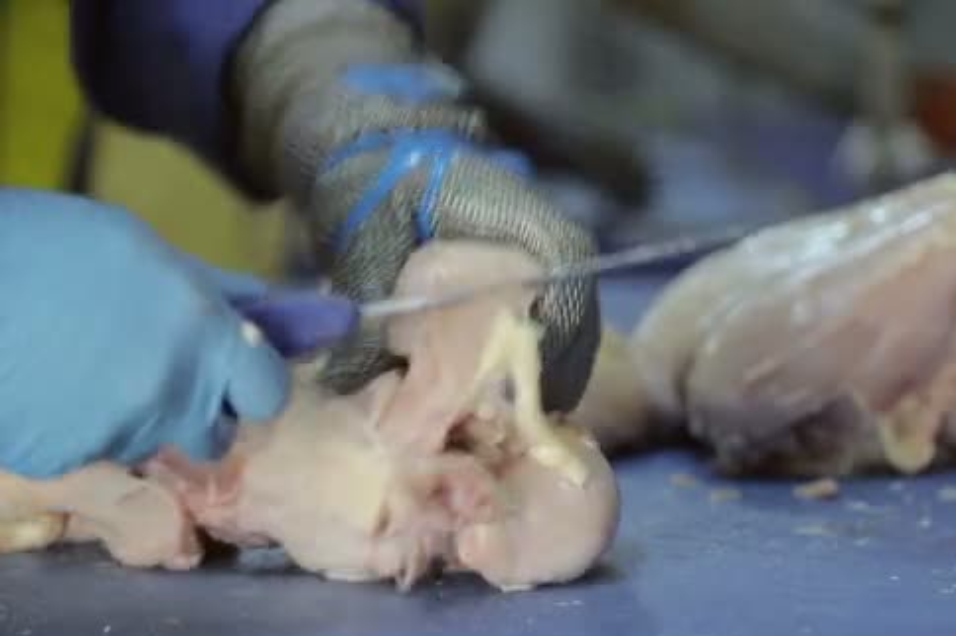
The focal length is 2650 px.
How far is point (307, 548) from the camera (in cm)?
95.6
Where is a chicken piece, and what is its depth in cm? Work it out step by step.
Position in the image: (421, 453)
Endpoints: (192, 508), (587, 437)
Apparent size = √((587 − 192)² + (508 − 437)²) = 401 px
Physical size ≈ 14.3 cm
Depth = focal length × physical size / apparent size = 2650 × 14.3 / 401 = 94.5 cm
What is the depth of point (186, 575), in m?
0.971
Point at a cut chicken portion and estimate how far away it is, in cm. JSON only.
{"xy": [836, 330], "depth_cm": 118.1}
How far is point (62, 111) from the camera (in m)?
1.504
